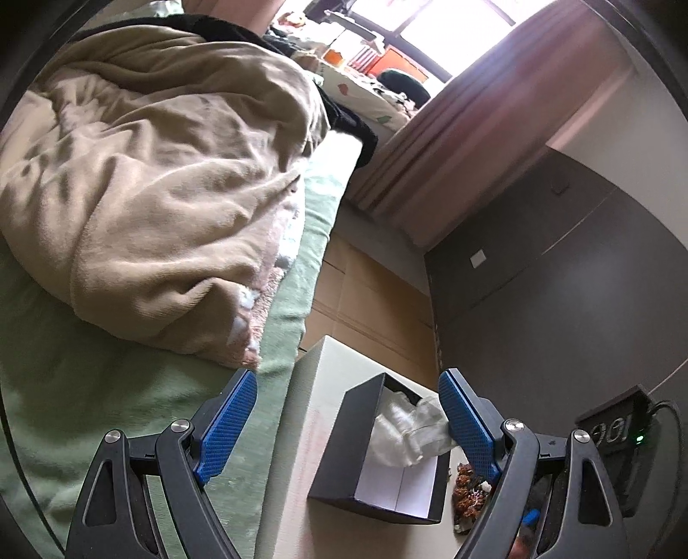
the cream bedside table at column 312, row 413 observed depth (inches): 8.7
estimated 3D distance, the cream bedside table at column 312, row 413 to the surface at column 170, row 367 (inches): 5.0
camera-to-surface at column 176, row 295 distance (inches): 6.3
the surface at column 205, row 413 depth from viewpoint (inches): 3.1
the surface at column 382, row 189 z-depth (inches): 54.5
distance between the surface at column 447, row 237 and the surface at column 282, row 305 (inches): 61.5
